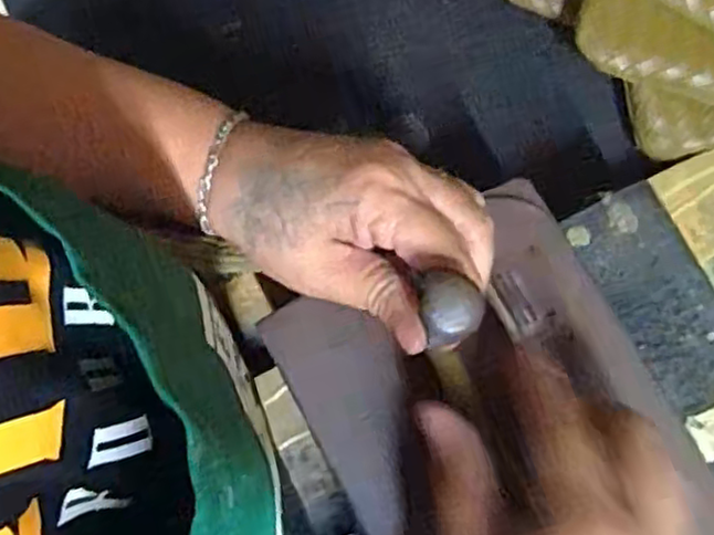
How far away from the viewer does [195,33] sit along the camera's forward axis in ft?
1.319

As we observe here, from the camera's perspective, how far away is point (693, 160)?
37.9cm

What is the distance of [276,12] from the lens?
40.4cm

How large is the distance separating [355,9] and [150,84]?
0.177m

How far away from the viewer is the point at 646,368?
0.332 meters

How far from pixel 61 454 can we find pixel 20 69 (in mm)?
145

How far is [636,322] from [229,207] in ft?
0.625

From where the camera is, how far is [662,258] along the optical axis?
33.7 cm

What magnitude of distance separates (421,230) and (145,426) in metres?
0.105

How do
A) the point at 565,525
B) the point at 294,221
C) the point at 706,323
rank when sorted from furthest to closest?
the point at 706,323, the point at 294,221, the point at 565,525

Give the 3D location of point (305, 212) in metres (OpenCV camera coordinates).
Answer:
(-0.018, -0.020, 0.252)

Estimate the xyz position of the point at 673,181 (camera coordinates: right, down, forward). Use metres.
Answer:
(0.163, -0.046, 0.375)

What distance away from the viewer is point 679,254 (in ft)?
1.107

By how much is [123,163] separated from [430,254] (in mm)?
114

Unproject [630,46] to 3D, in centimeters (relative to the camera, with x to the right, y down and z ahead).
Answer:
(14.1, -11.4, 36.3)

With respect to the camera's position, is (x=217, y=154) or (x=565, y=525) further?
(x=217, y=154)

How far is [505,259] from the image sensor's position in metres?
0.312

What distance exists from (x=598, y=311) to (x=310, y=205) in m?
0.149

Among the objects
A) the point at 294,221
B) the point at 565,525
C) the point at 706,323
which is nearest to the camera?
the point at 565,525

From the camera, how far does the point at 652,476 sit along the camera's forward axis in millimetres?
251

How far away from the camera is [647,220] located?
13.32 inches

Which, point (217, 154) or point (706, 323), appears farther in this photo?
point (706, 323)
